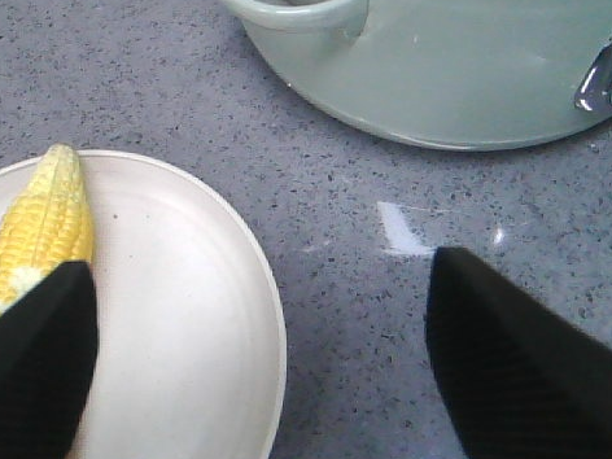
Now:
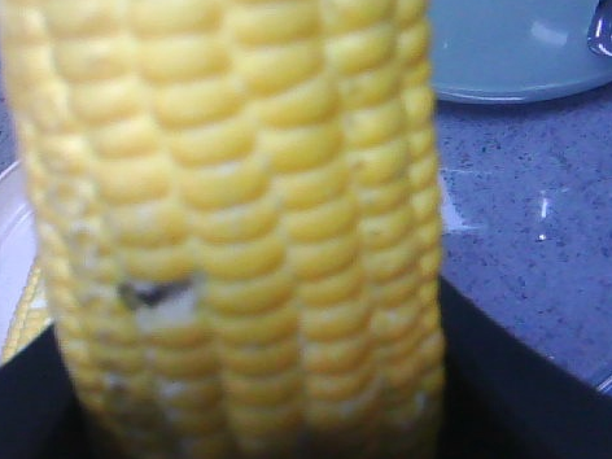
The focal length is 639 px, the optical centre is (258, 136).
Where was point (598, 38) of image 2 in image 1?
[583, 93]
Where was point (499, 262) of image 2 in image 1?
hidden
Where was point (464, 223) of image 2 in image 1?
hidden
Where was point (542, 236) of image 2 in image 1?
hidden
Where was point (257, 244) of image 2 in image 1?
out of view
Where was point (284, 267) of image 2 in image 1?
out of view
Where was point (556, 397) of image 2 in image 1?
on the gripper
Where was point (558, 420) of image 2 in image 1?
on the gripper
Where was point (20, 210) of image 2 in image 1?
out of view
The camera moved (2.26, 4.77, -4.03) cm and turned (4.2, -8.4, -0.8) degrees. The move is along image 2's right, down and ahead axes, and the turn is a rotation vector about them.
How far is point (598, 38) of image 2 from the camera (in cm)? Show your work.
In image 1: (583, 93)
Lens distortion: small
With the camera's turn undone = (583, 93) rotated by (-4.2, 8.4, 0.8) degrees = (711, 144)
Disparity in x = 711 − 598 = 113 px
Pixels from centre = 711 − 258 = 453 px
Depth = (focal length × move right − pixels from centre × move ahead) / disparity = (639 × 2.26 − 453 × (-4.03)) / 113 = (1444.14 − (-1825.59)) / 113 = 3269.73 / 113 = 28.9 cm
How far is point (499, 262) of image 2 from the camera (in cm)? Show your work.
In image 1: hidden, so can't triangulate
Depth by eye ≈ 30.0 cm
